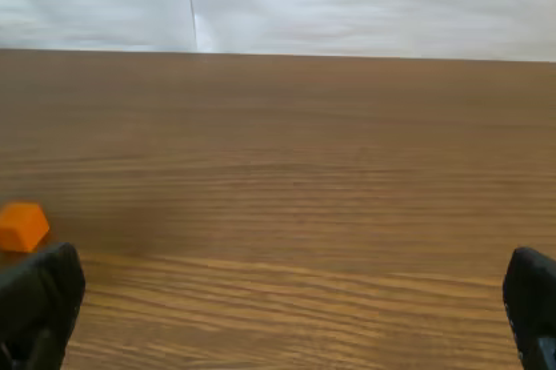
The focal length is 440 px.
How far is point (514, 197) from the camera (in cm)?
36.8
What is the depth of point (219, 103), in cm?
52.6
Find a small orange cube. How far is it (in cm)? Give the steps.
Position in the image: (19, 228)
Opposite edges: (18, 202), (18, 250)
Span in the image = 250 - 202 = 48 px
Real span ~ 3.6 cm
Depth = focal length * real span / span in the image = 440 * 3.6 / 48 = 33.0 cm
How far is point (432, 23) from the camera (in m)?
0.595
